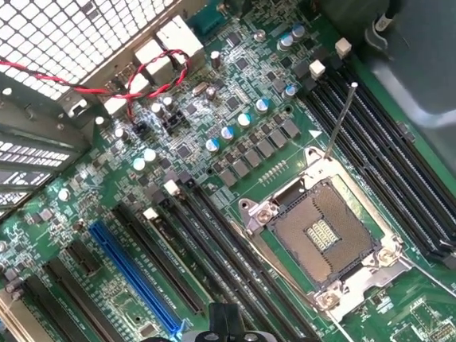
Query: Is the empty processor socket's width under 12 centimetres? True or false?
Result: true
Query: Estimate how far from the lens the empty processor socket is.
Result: That's 21.3 centimetres.
